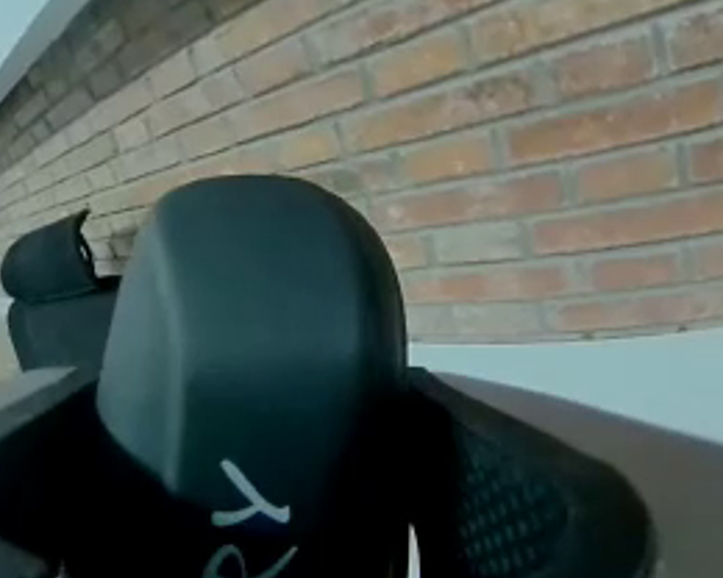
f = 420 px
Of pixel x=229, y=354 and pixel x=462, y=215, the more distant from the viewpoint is pixel x=462, y=215.
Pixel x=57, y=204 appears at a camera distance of 945 millimetres.
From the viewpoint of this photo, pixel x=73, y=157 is 788 millimetres away.
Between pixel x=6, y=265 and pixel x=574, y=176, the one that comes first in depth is pixel x=574, y=176.
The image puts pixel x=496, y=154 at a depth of 468 millimetres.
